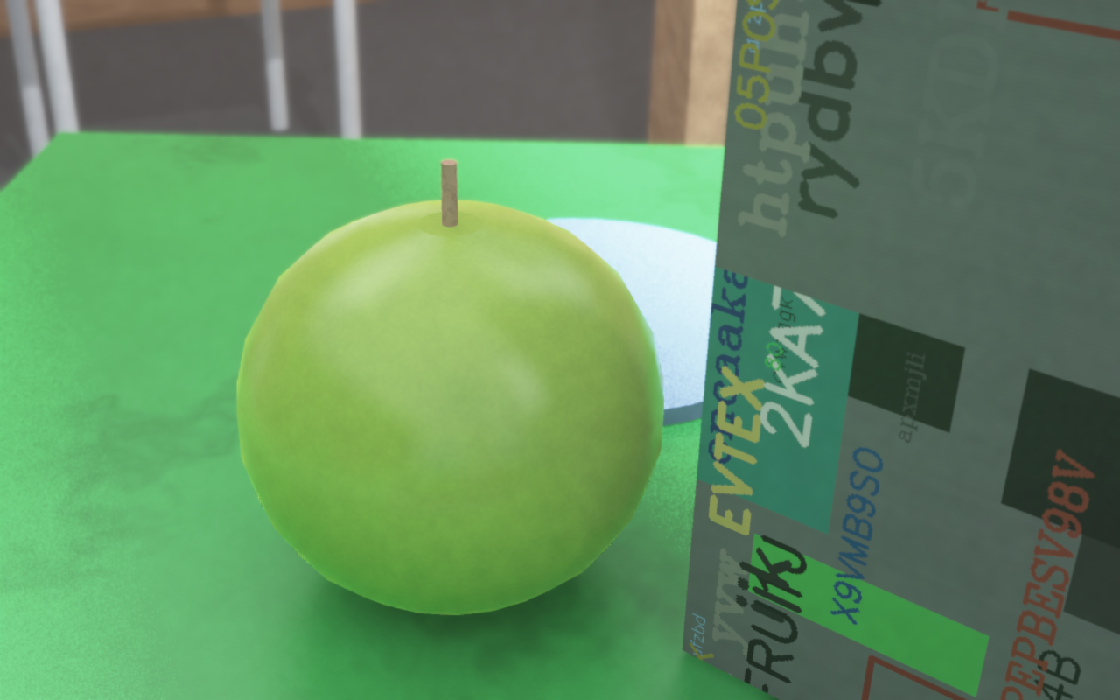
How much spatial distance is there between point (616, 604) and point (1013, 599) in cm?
7.5

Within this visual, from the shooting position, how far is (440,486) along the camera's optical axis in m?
0.20

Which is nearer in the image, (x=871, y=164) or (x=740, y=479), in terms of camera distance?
(x=871, y=164)

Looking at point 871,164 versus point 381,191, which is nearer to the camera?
point 871,164

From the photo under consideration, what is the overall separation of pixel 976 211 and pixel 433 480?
0.08m

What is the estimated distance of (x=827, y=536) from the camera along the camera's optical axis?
0.20 m

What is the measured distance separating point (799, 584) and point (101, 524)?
129mm

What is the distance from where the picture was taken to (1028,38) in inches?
6.00

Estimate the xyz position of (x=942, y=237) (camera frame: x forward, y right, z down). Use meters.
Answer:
(0.168, 0.047, -0.014)

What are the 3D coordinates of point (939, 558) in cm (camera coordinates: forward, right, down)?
(18.6, 5.1, 2.8)

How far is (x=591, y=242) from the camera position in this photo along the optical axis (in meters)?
0.36

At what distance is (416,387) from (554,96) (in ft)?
7.63

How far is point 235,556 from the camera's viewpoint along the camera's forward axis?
0.24 m

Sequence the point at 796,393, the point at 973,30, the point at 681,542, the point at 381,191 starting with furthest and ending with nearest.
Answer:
the point at 381,191
the point at 681,542
the point at 796,393
the point at 973,30

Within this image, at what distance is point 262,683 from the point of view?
0.708ft

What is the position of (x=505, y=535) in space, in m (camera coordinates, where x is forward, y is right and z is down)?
(0.201, -0.008, 0.027)

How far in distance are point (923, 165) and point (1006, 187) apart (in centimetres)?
1.0

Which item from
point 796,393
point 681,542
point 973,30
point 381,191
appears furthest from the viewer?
point 381,191

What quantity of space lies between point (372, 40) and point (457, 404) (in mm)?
2673

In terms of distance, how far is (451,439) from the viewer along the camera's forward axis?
0.638 ft

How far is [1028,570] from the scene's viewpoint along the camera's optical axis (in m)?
0.18

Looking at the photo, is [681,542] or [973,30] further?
[681,542]

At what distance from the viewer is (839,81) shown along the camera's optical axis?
16.9 cm
